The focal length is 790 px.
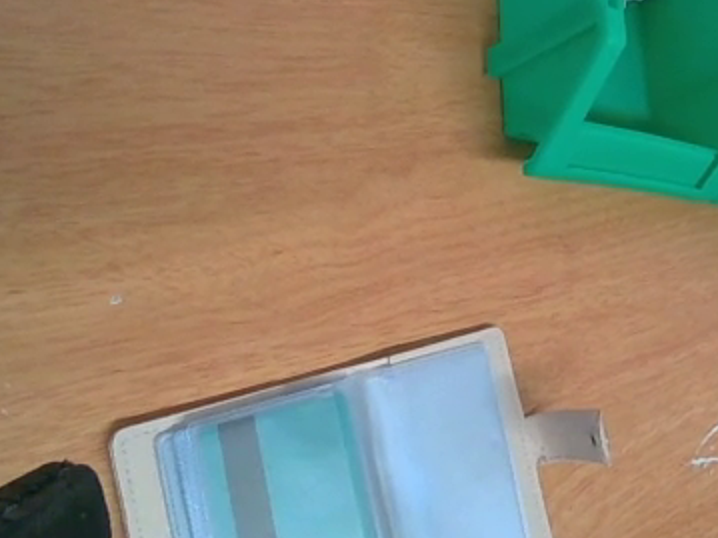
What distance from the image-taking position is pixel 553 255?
35.3cm

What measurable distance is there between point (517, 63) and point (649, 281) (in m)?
0.13

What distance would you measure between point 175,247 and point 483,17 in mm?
180

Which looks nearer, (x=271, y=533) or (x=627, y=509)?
(x=271, y=533)

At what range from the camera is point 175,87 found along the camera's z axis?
0.912ft

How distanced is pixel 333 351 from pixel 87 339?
8.4 centimetres

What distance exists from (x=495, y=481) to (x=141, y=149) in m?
0.18

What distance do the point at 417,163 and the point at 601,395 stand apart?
13.9cm

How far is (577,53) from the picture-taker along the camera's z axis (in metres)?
0.30

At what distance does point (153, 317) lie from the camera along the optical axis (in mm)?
264

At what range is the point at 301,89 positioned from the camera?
0.990ft

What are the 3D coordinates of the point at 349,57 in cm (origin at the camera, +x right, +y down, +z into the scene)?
(-0.4, -8.5, 31.4)

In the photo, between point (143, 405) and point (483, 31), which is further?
point (483, 31)

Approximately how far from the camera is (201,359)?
10.62 inches

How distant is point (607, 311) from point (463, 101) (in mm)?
122

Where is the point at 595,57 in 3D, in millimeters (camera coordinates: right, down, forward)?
(88, -80, 282)

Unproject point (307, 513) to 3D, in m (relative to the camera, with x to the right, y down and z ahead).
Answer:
(-0.017, 0.082, 0.270)

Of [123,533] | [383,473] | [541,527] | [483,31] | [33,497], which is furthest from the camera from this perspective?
[483,31]

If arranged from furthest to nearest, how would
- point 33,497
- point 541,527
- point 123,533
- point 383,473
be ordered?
point 541,527 → point 383,473 → point 123,533 → point 33,497

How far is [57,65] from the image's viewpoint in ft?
0.85

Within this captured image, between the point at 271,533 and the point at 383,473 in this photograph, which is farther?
the point at 383,473

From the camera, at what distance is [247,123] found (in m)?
0.29

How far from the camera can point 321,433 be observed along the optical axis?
0.908ft
